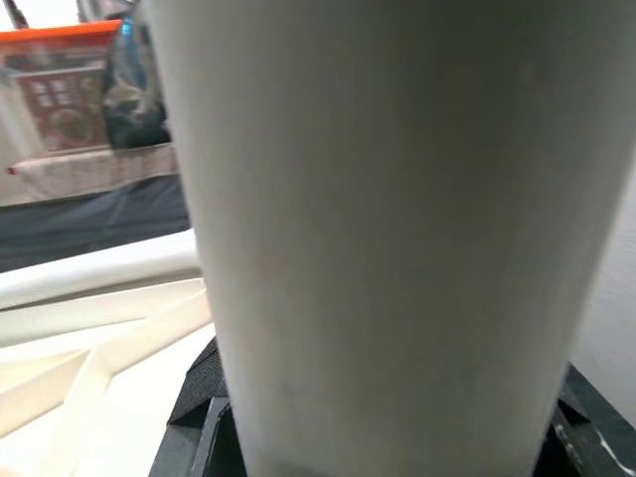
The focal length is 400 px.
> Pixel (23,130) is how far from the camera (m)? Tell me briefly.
The camera is separated from pixel (23,130) by 0.92 metres.
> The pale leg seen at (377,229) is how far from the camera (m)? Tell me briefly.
The camera is separated from the pale leg seen at (377,229) by 0.05 metres.
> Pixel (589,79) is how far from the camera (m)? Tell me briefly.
The camera is separated from pixel (589,79) by 0.04 metres.
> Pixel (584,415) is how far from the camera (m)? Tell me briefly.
The camera is separated from pixel (584,415) by 0.06 metres.
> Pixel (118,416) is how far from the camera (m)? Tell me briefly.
The camera is separated from pixel (118,416) by 0.27 metres.
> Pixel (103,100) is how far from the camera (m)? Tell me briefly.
The camera is separated from pixel (103,100) by 0.90 metres.
